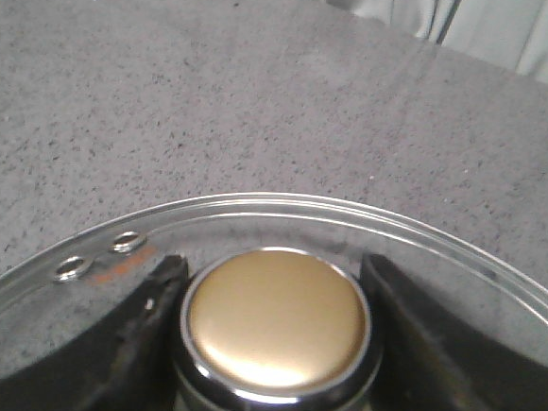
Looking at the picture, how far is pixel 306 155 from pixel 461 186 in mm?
111

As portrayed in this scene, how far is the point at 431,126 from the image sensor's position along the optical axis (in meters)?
0.377

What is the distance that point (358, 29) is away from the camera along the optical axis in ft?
1.613

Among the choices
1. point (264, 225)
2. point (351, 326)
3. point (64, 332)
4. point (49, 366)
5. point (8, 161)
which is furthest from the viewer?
point (8, 161)

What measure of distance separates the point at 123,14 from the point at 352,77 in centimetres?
21.9

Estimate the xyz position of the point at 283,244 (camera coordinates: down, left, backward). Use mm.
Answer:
(19, -5, -232)

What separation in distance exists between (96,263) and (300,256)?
0.137 m

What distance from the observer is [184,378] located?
88mm

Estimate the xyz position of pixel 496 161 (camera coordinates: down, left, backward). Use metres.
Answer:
(-0.034, -0.171, -0.358)

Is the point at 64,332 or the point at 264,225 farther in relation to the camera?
the point at 264,225

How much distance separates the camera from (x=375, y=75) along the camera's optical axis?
0.424 m

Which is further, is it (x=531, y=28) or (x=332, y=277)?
(x=531, y=28)

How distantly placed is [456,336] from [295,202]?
15.9 cm

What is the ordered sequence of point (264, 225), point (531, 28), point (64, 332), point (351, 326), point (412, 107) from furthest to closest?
point (531, 28), point (412, 107), point (264, 225), point (64, 332), point (351, 326)

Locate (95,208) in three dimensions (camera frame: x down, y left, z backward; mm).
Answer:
(1, 97, -254)

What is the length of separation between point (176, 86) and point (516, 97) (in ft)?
1.038

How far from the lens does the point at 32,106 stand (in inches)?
11.98

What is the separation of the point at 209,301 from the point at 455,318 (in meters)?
0.047

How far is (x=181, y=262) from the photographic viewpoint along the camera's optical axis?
108mm

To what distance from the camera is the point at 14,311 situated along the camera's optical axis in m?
0.203

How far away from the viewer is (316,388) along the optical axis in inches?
3.31

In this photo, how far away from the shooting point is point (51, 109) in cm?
30.6
